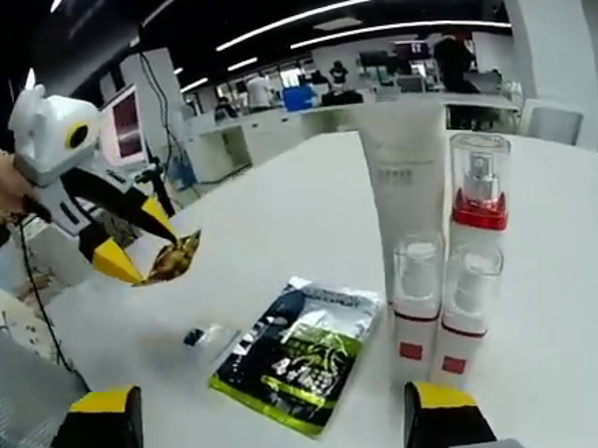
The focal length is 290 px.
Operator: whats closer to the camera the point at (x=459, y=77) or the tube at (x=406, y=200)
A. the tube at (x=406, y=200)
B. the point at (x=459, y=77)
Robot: A.
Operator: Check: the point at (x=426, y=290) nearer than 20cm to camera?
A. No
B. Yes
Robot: B.
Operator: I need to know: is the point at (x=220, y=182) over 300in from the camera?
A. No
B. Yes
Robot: A.
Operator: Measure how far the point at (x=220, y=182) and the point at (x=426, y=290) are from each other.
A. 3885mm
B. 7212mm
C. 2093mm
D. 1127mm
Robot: A.
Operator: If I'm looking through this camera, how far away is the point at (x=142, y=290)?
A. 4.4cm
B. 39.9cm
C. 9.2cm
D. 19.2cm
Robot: B.
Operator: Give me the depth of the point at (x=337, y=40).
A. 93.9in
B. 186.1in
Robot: B.
